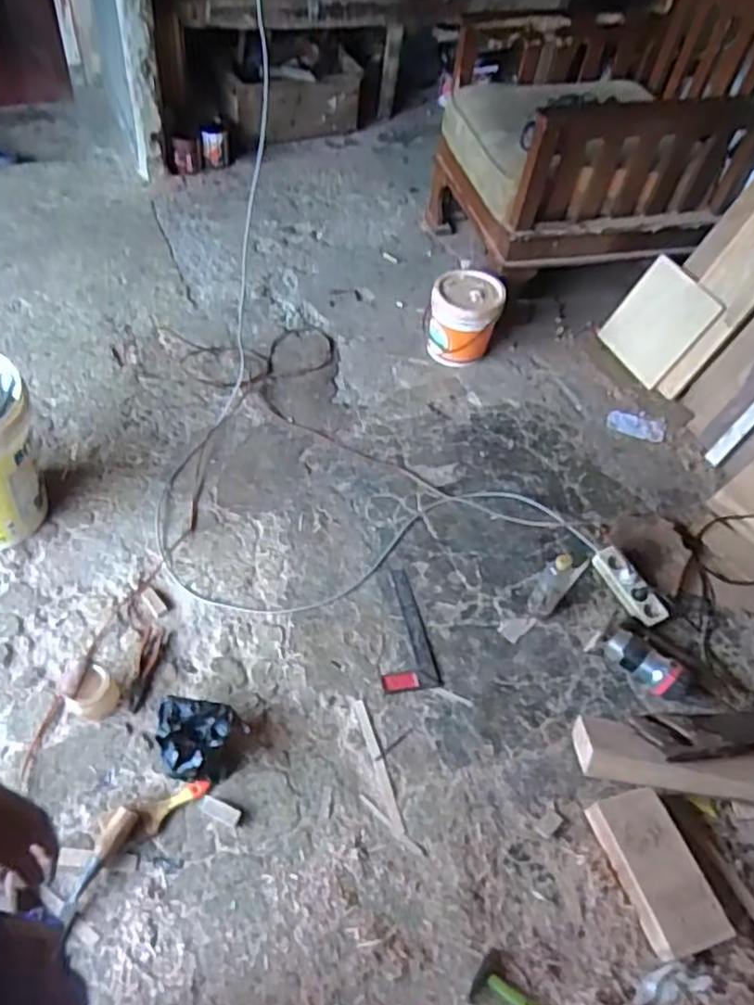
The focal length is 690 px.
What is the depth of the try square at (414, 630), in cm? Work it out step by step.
Opposite edges: (394, 570), (414, 692)
True size ≈ 27.1 cm
Size in pixels = √((414 − 394)² + (692 − 570)²) = 124 px
Distance from the camera = focal length × true size / size in pixels = 690 × 27.1 / 124 = 150.8 cm
